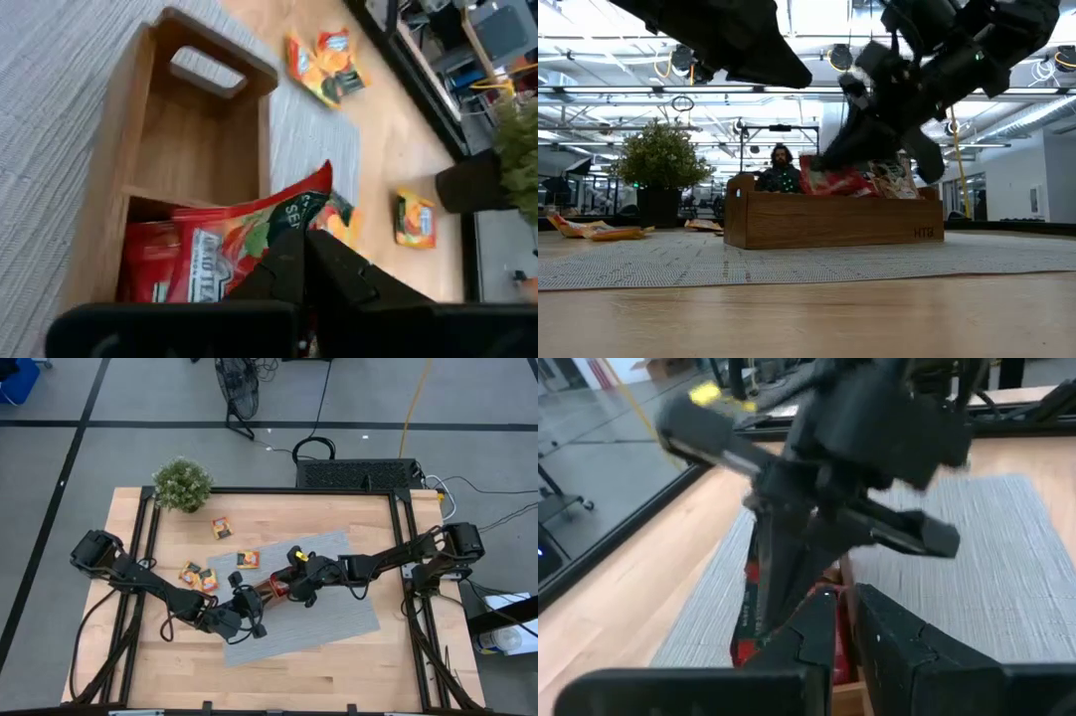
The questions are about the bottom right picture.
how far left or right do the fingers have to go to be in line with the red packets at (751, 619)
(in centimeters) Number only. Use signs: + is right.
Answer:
-4.7
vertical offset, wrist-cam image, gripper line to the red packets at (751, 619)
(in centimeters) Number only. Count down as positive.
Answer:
+6.4
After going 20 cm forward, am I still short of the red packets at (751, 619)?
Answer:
no
